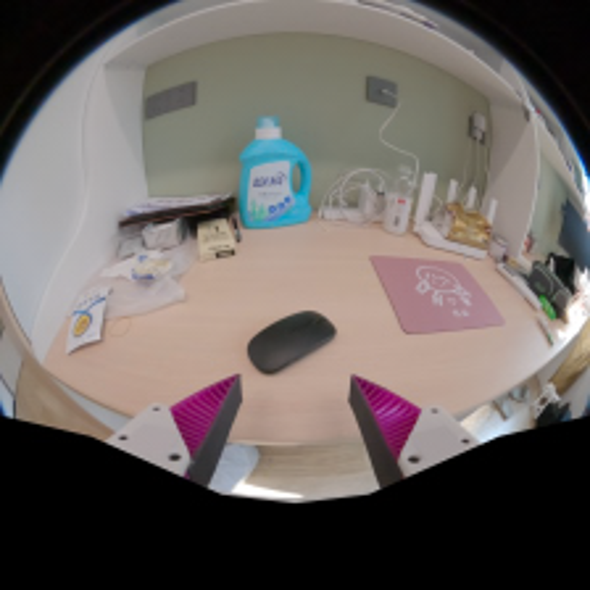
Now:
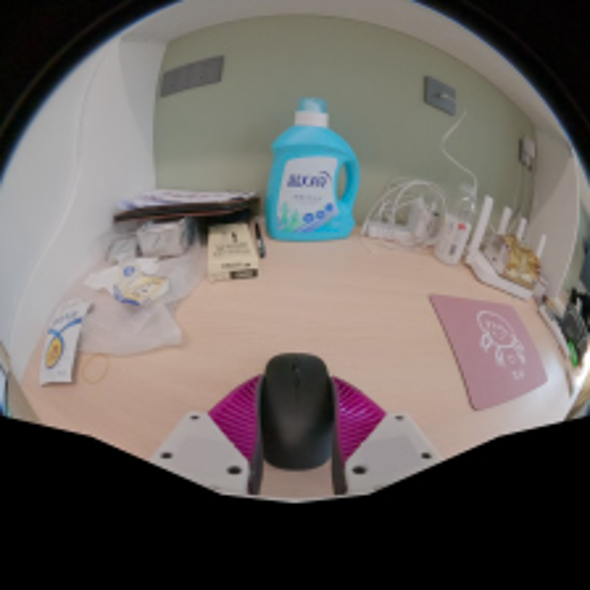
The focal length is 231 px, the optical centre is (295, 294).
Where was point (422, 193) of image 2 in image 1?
[368, 178]
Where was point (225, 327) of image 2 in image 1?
[214, 287]
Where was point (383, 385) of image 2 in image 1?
[323, 313]
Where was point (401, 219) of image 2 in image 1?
[353, 202]
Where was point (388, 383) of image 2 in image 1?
[327, 311]
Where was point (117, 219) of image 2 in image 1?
[121, 225]
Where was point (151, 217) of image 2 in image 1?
[150, 220]
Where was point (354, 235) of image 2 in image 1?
[312, 219]
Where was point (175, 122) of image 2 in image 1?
[160, 141]
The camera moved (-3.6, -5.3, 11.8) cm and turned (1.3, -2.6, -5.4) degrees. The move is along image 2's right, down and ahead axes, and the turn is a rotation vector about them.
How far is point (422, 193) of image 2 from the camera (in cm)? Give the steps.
Match in image 1: (368, 178)
Lens distortion: too large to triangulate
Depth ≈ 45.6 cm
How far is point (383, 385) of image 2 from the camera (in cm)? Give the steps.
Match in image 1: (323, 313)
Lens distortion: too large to triangulate
Depth ≈ 20.5 cm
